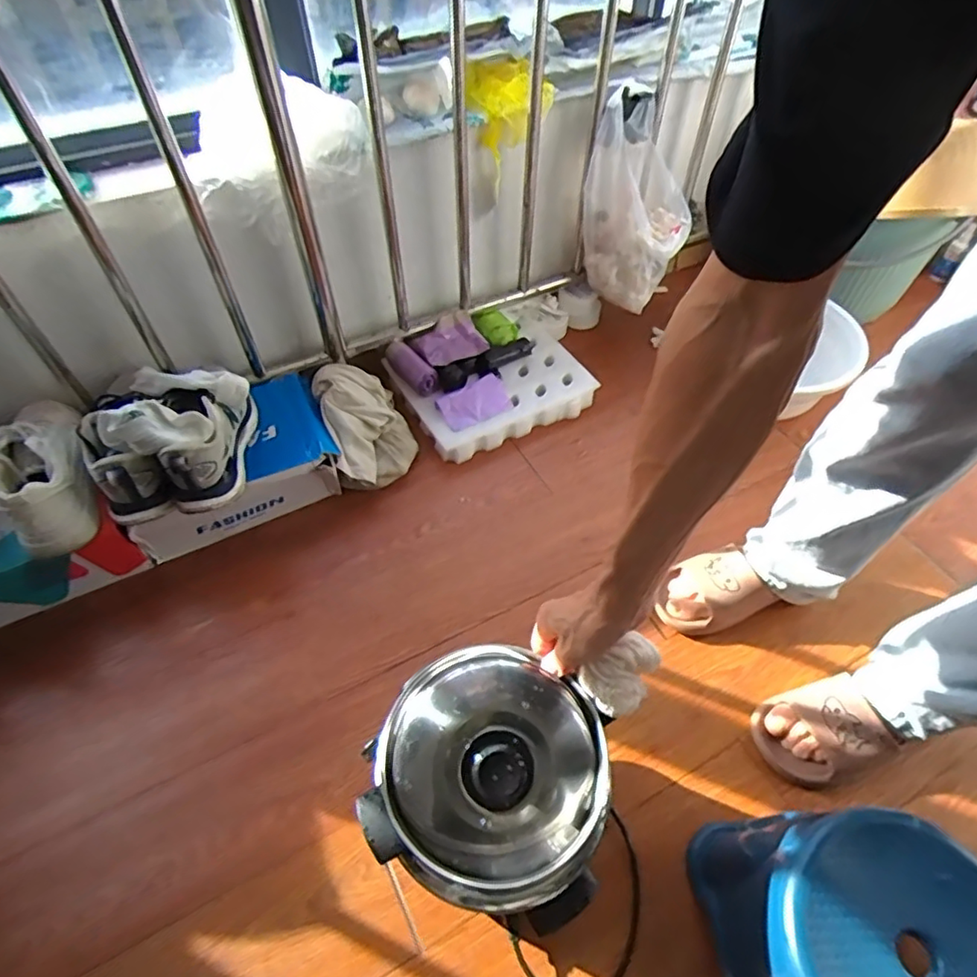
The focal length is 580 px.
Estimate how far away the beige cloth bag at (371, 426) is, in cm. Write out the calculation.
Endpoints: (342, 363), (382, 488)
Actual size ≈ 22.9 cm
Apparent size = √((382 − 342)² + (488 − 363)²) = 131 px
Depth = focal length × actual size / apparent size = 580 × 22.9 / 131 = 101.4 cm
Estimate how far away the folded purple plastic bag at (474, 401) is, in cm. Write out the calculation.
Endpoints: (441, 416), (504, 386)
Actual size ≈ 12.7 cm
Apparent size = √((504 − 441)² + (416 − 386)²) = 70 px
Depth = focal length × actual size / apparent size = 580 × 12.7 / 70 = 105.2 cm
